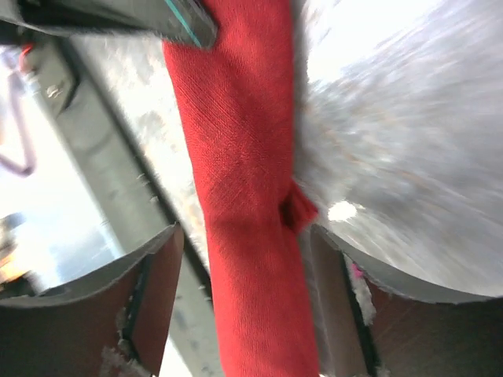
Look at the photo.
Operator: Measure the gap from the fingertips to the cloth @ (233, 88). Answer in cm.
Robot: I'd put it at 7.0cm.
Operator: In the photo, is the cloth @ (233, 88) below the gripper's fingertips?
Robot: No.
